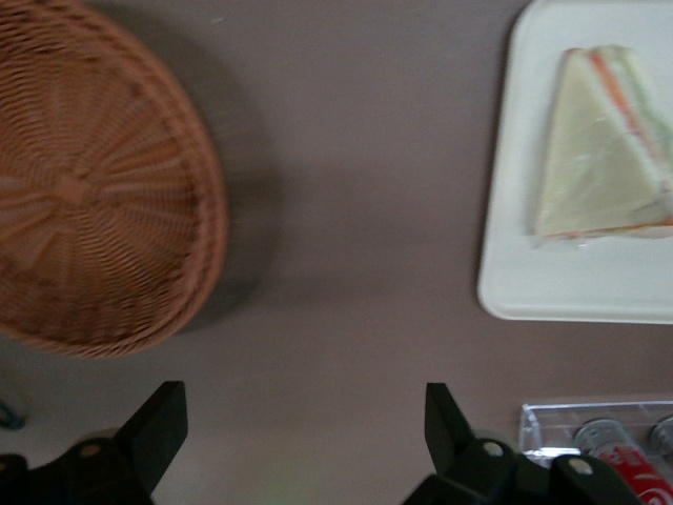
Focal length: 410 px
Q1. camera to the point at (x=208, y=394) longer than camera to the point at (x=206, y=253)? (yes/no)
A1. Yes.

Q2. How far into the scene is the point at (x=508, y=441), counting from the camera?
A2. 17.4 inches.

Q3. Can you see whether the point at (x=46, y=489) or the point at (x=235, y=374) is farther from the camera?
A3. The point at (x=235, y=374).

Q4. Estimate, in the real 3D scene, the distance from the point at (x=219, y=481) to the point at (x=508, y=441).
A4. 13.5 inches.

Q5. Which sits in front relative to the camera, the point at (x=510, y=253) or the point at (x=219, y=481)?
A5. The point at (x=510, y=253).

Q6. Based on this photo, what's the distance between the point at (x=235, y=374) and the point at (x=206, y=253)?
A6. 6.6 inches.

